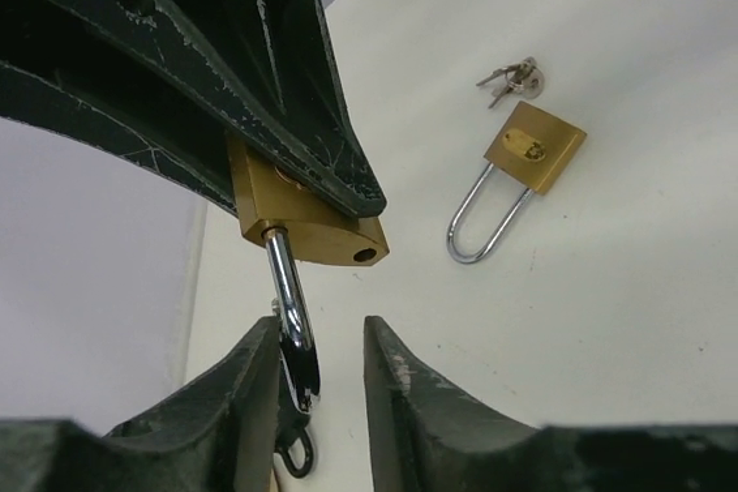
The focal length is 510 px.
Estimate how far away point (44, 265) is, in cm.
67.0
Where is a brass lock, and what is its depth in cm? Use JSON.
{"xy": [325, 236], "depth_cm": 14.1}
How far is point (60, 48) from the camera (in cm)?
13.1
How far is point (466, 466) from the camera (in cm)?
4.6
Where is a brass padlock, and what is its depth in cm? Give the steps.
Location: (533, 148)
Edges: (457, 259), (555, 116)
Span in pixels = √((555 - 457)² + (259 - 116)²) = 173 px
Real span ≈ 11.5 cm
Depth = focal length · real span / span in pixels = 510 · 11.5 / 173 = 33.9 cm
